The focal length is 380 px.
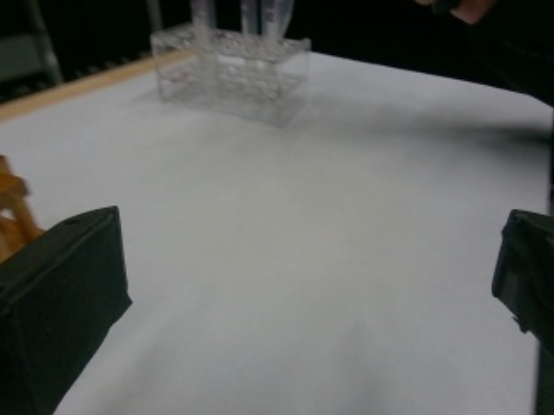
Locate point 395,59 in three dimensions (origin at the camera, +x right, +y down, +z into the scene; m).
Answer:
(0.303, -0.379, 0.962)

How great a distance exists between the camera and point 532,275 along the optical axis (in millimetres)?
77

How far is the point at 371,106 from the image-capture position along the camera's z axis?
0.455 m

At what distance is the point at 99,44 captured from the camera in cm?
226.2

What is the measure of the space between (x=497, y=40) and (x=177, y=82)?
0.331 meters

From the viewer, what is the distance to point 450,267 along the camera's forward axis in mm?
244

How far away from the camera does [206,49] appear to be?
0.391m

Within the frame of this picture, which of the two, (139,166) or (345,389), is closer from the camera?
(345,389)

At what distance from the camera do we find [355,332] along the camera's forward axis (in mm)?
204

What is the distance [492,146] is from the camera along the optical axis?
14.91 inches

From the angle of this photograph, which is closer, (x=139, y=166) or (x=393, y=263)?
(x=393, y=263)

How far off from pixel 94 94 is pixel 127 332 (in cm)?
36.7

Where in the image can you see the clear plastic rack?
(231, 66)

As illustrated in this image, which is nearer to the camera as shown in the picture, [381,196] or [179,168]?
[381,196]

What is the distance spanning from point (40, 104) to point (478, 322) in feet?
1.772

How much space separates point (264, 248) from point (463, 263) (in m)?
0.131

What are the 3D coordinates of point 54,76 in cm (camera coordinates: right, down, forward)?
(-97.3, -57.2, 162.5)

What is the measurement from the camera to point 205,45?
395 mm
